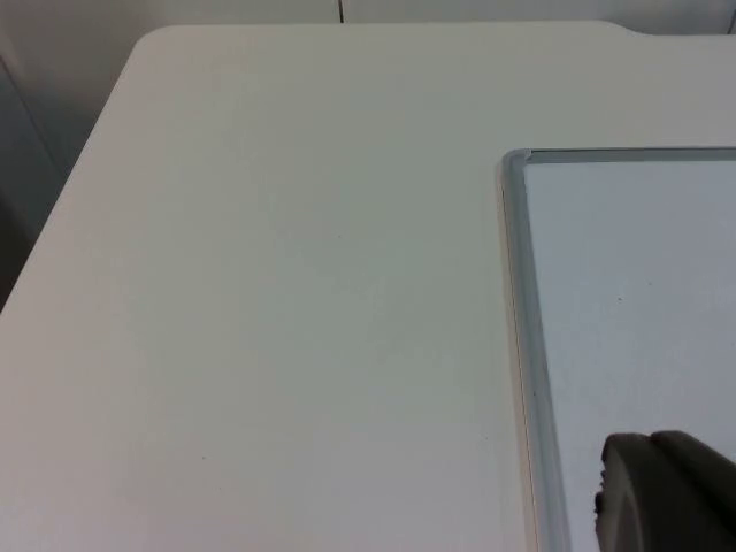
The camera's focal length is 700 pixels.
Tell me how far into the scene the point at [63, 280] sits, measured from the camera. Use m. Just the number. 0.509
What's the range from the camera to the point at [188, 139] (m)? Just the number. 0.618
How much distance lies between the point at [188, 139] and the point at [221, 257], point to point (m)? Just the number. 0.152
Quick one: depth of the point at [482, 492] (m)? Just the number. 0.394
